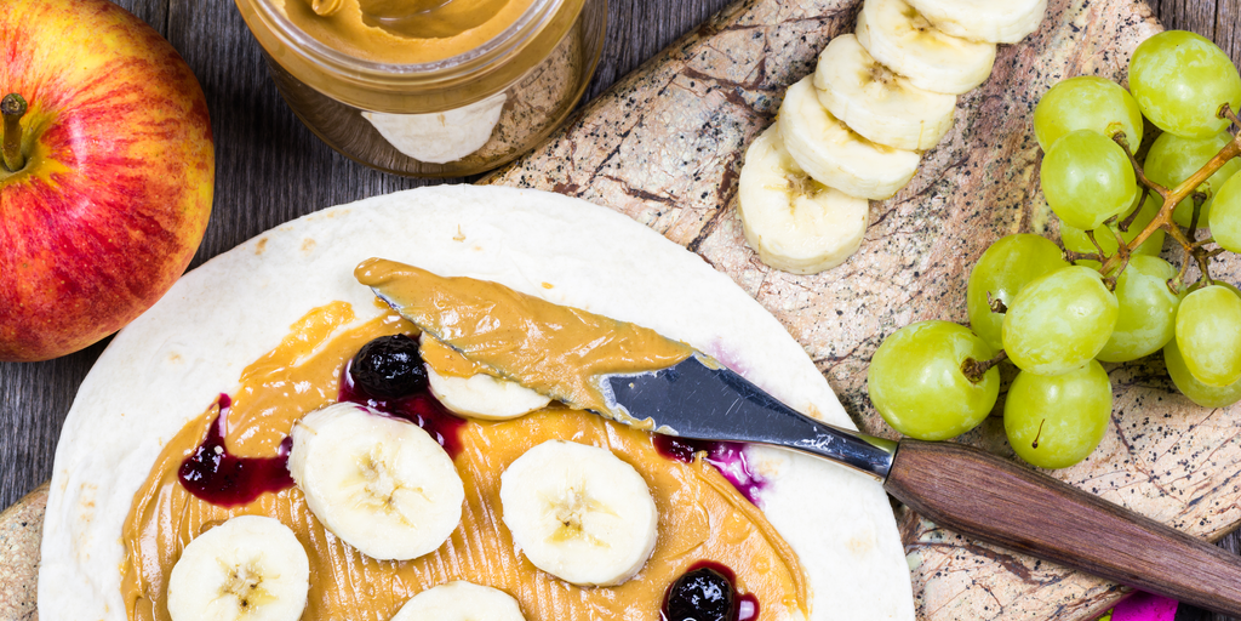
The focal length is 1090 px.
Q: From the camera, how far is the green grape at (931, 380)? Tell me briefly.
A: 209 millimetres or so.
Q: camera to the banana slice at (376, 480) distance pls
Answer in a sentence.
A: I'd estimate 213 millimetres.
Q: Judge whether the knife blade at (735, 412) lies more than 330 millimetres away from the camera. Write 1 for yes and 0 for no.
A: 0
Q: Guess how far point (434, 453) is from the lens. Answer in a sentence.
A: The camera is 215 millimetres from point (434, 453).
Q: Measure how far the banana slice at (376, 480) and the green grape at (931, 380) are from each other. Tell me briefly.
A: 109 millimetres or so.
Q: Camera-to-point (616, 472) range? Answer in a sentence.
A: That's 215 millimetres.
